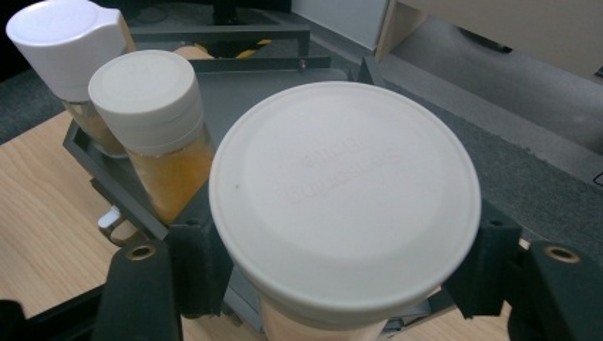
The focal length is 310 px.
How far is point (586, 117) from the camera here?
1.531 metres

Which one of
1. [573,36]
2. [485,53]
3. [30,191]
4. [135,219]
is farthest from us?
[485,53]

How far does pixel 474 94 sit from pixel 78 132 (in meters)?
1.738

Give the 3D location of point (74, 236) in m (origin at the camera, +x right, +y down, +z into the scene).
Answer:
(-0.276, 0.080, 0.374)

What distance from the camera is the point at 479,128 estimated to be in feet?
4.733

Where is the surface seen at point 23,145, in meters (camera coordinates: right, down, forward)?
(-0.405, -0.037, 0.448)

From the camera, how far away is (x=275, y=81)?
37.5cm

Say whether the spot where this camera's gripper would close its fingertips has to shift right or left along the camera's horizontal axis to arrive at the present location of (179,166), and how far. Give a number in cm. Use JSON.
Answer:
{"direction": "left", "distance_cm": 8.7}

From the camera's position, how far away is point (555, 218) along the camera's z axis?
1.174 meters

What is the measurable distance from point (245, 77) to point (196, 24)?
1.729 m

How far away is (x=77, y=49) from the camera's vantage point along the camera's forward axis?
0.200 metres

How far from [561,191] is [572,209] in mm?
85

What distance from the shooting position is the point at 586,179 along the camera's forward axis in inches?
50.97

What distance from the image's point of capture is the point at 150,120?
0.161 m

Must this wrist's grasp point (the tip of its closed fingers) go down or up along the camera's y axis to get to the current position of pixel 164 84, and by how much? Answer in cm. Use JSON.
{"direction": "up", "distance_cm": 5.4}

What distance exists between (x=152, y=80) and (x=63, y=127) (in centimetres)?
41.5

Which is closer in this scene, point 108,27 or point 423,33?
point 108,27

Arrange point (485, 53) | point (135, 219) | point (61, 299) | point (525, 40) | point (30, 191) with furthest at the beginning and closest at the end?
point (485, 53), point (525, 40), point (30, 191), point (61, 299), point (135, 219)

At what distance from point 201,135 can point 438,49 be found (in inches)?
77.81

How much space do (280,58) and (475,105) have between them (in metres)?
1.481

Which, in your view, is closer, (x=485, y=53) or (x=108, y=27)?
(x=108, y=27)

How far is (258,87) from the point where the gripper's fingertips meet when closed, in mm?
283

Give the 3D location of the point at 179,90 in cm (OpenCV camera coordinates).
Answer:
(-6.6, -4.4, 16.7)

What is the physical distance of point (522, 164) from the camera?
1327mm

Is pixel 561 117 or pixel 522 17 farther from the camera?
pixel 561 117

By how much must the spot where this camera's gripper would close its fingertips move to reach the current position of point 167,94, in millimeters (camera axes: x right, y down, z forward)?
(-80, -47, 52)

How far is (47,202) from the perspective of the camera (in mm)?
398
